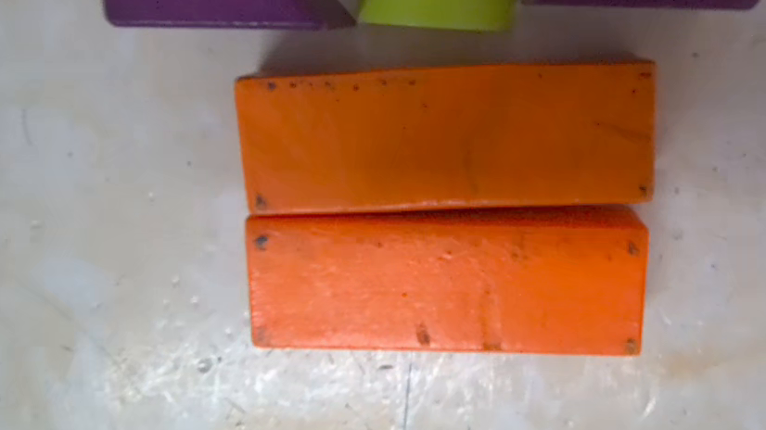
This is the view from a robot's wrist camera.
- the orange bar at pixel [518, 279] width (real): 3.0 cm.
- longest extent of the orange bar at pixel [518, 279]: 8.9 cm.
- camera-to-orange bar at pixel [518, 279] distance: 14.2 cm.
